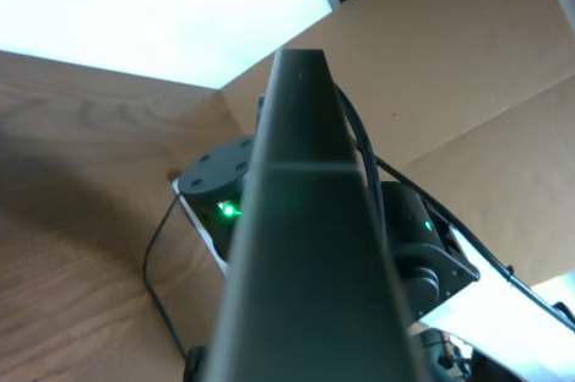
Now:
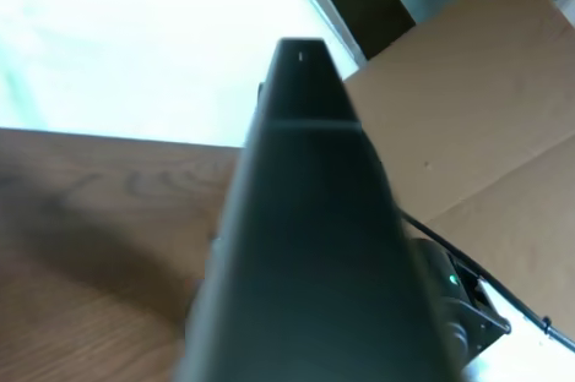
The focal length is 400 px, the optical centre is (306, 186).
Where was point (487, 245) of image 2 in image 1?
[445, 198]
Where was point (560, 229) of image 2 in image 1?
[515, 186]
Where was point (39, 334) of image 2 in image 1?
out of view
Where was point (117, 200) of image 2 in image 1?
[66, 130]
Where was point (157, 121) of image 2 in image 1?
[112, 48]
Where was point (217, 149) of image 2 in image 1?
[178, 87]
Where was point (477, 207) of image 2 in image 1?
[439, 161]
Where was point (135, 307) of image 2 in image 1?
[87, 244]
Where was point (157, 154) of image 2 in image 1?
[112, 86]
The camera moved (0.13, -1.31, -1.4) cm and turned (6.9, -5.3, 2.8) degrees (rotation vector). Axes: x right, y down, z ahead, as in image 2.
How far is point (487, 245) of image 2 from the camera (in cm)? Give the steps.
Match in image 1: (445, 198)
Lens distortion: small
Without the rotation = (445, 198) rotated by (-6.9, 5.3, -2.8) degrees = (491, 240)
Disparity in y = 240 - 245 = -5 px, too small to triangulate
Depth ≈ 92.6 cm
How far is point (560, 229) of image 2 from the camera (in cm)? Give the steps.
Match in image 1: (515, 186)
Lens distortion: small
Without the rotation = (515, 186) rotated by (-6.9, 5.3, -2.8) degrees = (567, 224)
Disparity in x = 567 - 560 = 7 px, too small to triangulate
Depth ≈ 87.3 cm
